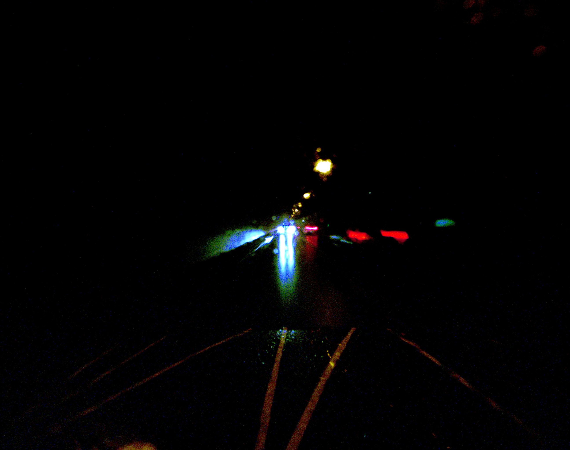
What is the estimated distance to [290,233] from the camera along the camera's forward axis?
124ft

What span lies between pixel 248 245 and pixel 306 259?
7279 mm

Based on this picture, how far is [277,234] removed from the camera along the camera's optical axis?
3324 centimetres

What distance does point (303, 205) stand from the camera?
3634cm

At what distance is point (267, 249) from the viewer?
570 inches

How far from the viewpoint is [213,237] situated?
30.5 ft

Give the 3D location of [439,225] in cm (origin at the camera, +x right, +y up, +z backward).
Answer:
(702, 7, -915)

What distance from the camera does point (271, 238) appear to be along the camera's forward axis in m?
24.8

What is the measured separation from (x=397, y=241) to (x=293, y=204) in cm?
2888

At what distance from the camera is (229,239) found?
11.5 m

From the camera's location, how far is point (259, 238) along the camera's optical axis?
75.0 ft

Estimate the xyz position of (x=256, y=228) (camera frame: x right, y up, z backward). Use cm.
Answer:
(-327, -14, -2198)

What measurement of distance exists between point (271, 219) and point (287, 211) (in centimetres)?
1099

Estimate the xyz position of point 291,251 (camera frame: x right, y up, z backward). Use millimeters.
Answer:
(346, -1483, -12080)

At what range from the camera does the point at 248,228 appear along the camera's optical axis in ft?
57.9
